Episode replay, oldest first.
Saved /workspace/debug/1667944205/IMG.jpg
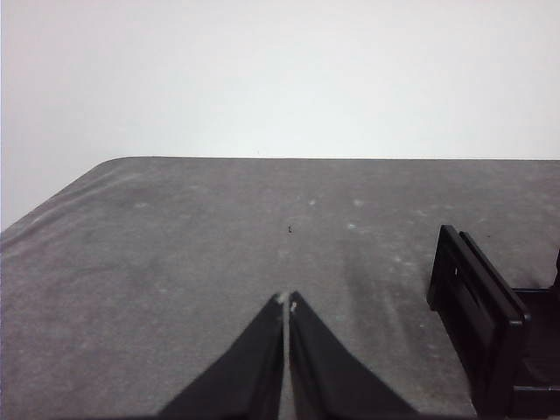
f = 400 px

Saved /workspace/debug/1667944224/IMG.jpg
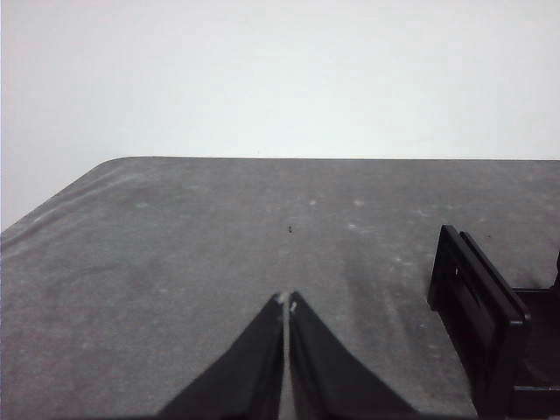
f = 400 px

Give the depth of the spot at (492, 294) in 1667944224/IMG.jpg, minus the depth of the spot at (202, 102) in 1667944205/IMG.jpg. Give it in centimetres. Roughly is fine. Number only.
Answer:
-47
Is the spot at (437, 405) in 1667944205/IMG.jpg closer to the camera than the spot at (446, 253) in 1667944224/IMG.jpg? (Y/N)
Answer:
Y
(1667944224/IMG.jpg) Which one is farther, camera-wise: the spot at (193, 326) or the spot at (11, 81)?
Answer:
spot at (11, 81)
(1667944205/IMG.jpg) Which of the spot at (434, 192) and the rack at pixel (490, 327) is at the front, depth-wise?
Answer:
rack at pixel (490, 327)
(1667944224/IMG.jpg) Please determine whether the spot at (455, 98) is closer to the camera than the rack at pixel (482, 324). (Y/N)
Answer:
N
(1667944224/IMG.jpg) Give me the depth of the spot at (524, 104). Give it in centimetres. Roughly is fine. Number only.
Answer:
69
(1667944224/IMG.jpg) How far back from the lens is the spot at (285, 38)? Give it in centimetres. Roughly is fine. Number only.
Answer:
67
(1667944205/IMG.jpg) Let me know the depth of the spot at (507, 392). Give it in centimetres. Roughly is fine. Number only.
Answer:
24
